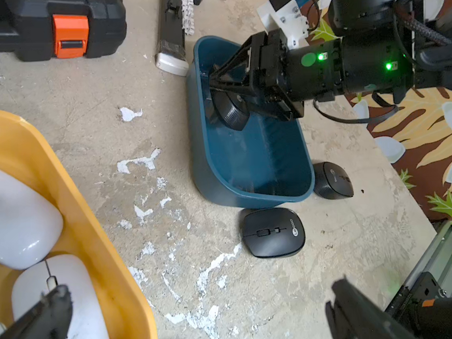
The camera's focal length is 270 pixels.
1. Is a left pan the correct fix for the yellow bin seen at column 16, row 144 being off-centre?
Yes.
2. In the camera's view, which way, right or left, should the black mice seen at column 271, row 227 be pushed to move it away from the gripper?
Right.
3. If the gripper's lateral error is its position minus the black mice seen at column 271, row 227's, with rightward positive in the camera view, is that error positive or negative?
Negative.
